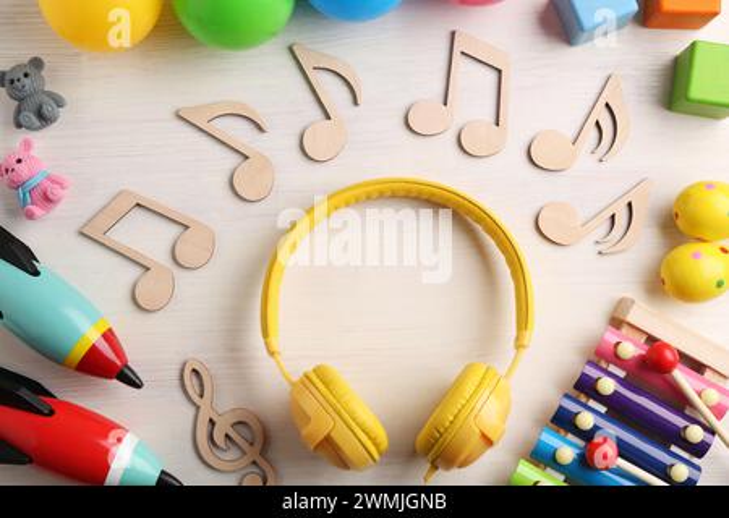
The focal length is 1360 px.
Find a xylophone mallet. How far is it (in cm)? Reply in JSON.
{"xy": [611, 460], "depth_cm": 83.7}
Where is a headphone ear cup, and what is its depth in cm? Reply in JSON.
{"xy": [467, 418], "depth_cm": 79.9}
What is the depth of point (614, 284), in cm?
87.7
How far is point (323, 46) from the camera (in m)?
0.886
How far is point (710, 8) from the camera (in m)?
0.882
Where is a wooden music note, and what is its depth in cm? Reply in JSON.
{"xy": [156, 272], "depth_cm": 85.8}
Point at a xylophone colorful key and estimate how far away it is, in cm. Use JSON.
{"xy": [626, 442], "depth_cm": 85.3}
